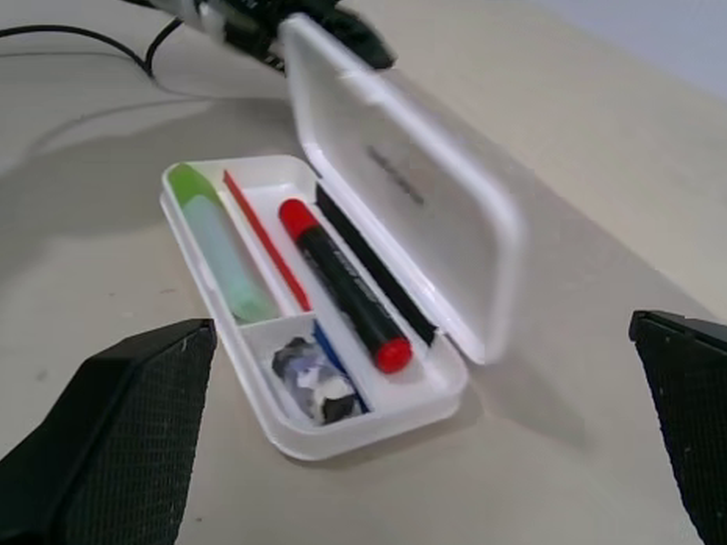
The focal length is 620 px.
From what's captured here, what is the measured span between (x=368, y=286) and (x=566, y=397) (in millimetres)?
109

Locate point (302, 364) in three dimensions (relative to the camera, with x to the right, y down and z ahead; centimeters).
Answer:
(-2.6, 3.9, 25.9)

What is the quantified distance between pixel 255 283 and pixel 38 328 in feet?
0.322

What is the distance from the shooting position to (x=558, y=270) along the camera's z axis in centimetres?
38.1

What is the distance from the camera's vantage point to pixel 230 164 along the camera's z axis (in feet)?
1.220

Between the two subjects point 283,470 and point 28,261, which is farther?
point 28,261

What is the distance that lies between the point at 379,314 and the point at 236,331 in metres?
0.066

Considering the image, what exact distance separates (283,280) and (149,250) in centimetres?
7.6

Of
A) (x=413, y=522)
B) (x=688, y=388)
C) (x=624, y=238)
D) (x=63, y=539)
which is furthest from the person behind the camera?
(x=624, y=238)

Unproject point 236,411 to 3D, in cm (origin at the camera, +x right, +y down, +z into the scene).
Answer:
(-5.2, 5.7, 25.1)

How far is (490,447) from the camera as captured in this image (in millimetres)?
256

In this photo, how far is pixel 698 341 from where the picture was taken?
83 millimetres

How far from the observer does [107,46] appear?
0.524 m

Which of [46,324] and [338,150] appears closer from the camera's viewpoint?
[46,324]

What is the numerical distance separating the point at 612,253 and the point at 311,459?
0.880ft

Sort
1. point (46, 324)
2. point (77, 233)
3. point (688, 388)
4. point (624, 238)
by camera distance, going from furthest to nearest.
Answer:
point (624, 238) > point (77, 233) > point (46, 324) > point (688, 388)

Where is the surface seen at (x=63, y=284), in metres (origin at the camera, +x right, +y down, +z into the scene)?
(-0.142, 0.006, 0.293)

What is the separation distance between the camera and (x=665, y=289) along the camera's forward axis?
0.382 metres

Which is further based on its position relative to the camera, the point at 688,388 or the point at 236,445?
the point at 236,445

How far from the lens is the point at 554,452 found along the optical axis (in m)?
0.258

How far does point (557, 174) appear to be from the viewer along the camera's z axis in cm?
49.9

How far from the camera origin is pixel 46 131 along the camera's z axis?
15.88 inches

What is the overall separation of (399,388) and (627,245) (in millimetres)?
234
